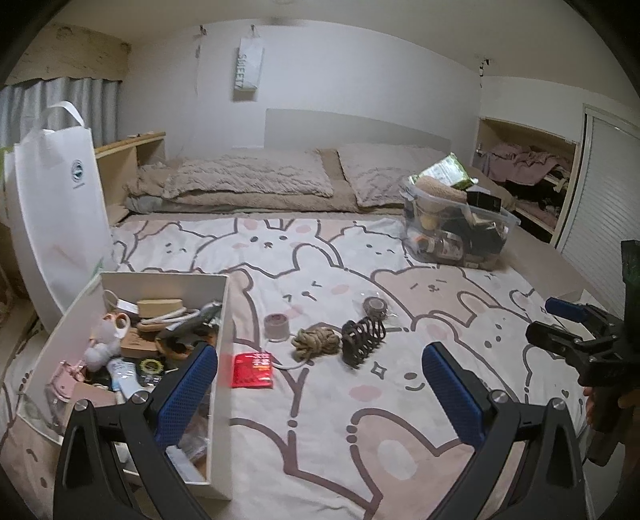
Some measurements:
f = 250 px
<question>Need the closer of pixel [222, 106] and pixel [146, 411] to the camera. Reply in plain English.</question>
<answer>Comparing how far pixel [222, 106] and pixel [146, 411] are from the camera, the nearer is pixel [146, 411].</answer>
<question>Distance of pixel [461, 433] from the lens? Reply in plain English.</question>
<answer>The range from the camera to pixel [461, 433] is 2.6 inches.</answer>
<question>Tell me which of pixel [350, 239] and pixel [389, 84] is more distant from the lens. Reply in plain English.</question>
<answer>Of pixel [350, 239] and pixel [389, 84], the more remote from the camera is pixel [389, 84].</answer>
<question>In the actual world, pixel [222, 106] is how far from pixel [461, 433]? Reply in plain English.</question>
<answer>Pixel [222, 106] and pixel [461, 433] sit about 55.6 inches from each other.</answer>
